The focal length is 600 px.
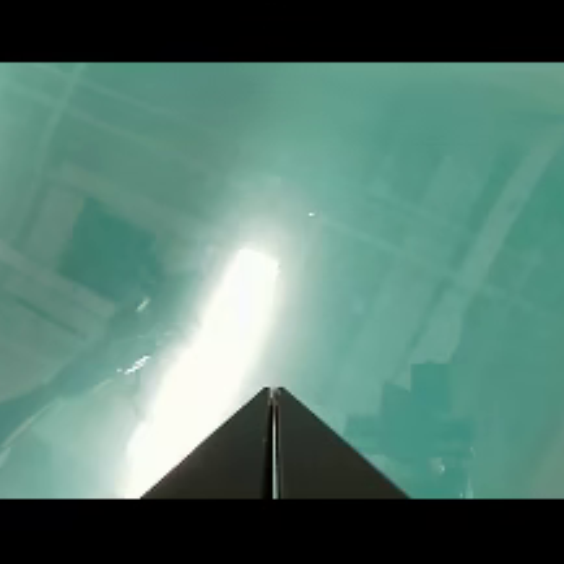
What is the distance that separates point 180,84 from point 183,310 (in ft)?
0.492

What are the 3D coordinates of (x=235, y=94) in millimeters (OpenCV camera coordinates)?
(-31, -122, 393)

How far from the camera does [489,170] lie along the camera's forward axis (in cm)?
36.8

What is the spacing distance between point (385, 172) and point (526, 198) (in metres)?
0.082

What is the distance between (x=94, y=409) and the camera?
37.4 centimetres

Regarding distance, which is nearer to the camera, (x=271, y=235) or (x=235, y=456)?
(x=235, y=456)

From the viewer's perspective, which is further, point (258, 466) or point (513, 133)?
point (513, 133)

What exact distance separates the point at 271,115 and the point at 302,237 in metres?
0.083

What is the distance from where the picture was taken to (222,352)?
36.9 cm

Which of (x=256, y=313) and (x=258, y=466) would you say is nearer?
(x=258, y=466)

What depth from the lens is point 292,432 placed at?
134 mm

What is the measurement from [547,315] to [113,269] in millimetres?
263

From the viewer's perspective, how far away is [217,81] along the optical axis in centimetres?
39.5

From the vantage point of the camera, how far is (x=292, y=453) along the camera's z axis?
12.6 cm

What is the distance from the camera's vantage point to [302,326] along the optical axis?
36.8cm

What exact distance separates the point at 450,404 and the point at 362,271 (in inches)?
3.72

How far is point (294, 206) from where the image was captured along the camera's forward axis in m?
0.379

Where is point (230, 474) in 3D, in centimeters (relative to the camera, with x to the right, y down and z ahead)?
(-1.0, 3.6, 11.1)

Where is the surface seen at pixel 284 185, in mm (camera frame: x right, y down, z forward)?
(1, -61, 382)

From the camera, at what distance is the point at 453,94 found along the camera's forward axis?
0.377 metres

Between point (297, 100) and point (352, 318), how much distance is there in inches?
5.68
